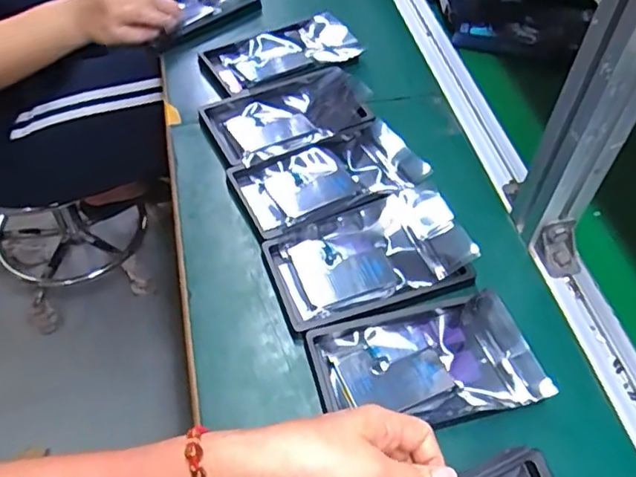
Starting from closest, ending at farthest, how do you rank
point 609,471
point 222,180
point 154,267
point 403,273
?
1. point 609,471
2. point 403,273
3. point 222,180
4. point 154,267

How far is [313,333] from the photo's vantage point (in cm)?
45.9

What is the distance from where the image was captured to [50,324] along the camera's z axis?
1244 millimetres

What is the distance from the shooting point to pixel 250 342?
0.463 m

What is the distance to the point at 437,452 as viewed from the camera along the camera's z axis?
0.376 m

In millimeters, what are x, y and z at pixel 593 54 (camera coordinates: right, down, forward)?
(187, -125, 404)

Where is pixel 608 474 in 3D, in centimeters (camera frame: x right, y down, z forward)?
(20.1, 16.3, 41.3)

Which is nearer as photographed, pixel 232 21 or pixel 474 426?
pixel 474 426

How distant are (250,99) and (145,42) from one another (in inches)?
6.17

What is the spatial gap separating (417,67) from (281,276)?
12.58 inches

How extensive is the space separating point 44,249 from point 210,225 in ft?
3.273

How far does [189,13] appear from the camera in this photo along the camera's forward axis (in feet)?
2.397

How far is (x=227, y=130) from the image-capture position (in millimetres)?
599

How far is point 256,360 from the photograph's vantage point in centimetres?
45.4

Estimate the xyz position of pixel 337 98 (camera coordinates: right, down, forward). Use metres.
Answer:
(0.020, -0.145, 0.615)

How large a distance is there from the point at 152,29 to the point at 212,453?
505mm

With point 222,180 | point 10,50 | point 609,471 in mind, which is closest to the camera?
point 609,471

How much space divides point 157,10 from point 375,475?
56.9cm

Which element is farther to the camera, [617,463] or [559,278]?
[559,278]

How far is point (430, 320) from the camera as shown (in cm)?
47.3

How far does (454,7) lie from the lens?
2.313ft

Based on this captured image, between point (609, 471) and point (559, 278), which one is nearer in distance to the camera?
point (609, 471)

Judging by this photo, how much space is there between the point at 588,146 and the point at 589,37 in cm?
7.8
